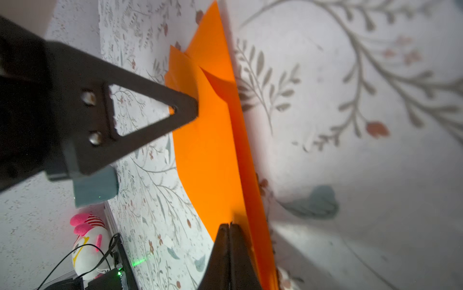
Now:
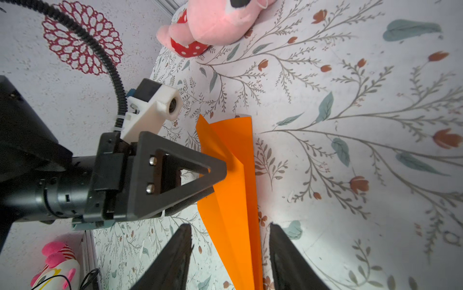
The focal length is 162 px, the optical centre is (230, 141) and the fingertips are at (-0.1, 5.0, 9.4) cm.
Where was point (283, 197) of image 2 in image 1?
[294, 144]
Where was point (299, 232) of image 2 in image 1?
[332, 207]
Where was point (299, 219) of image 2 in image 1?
[331, 182]
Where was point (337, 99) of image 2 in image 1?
out of view
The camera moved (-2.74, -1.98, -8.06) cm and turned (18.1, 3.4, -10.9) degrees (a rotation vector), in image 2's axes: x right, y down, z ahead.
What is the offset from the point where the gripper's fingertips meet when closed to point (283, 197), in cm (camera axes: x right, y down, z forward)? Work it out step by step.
Match in image 1: (294, 144)
Lens distortion: small, but non-square pixels can throw off triangulation
Estimated depth ~ 15.4 cm
Right of the camera ~ 5.0 cm
Down from the camera ~ 5.0 cm
From the fingertips = (right, down, depth) - fingertips = (5.0, 5.0, 15.4) - (-0.1, 5.0, 9.4) = (5.1, 0.0, 6.0) cm
Is that point where the fingertips would close? no
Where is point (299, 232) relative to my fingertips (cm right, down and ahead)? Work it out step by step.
Match in image 1: (332, 207)
Lens distortion: small
Without the rotation = (332, 207) rotated by (-18.1, -3.4, 10.9) degrees = (318, 297)
Parallax in y = 297 - 232 = 65 px
Pixels from centre = 297 - 141 = 156 px
Depth = (focal length * move down - pixels from centre * move ahead) / parallax = (162 * (-1.98) - 156 * (-8.06)) / 65 = (-320.76 - (-1257.36)) / 65 = 936.6 / 65 = 14.4 cm
Right of the camera ~ 6.1 cm
Down from the camera ~ 7.6 cm
From the fingertips = (right, down, depth) - fingertips = (6.1, 7.6, 14.4) - (-0.1, 5.0, 9.4) = (6.2, 2.6, 5.0) cm
Is that point where the fingertips would close? no
